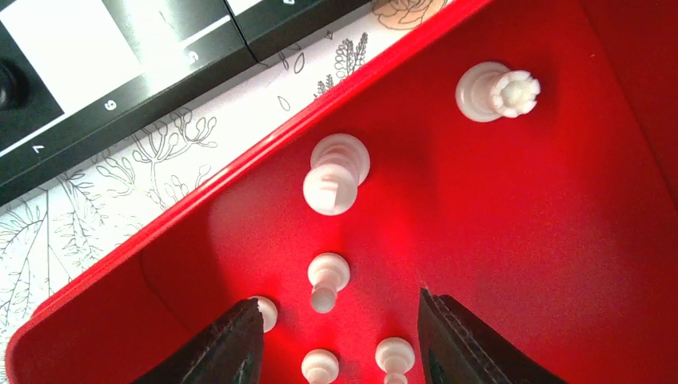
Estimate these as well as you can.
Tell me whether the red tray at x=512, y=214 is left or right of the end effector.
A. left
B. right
B.
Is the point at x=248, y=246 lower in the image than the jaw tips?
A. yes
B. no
B.
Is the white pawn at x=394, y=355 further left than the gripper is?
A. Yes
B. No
B.
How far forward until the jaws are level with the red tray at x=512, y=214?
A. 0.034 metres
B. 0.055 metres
A.
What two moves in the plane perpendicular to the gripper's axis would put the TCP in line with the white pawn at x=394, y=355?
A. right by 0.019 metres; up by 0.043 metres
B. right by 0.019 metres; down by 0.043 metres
B.
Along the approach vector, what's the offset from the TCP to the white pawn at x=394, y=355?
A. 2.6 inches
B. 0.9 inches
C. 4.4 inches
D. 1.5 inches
B.
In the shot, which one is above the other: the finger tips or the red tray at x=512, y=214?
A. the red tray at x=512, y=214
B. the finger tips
A.
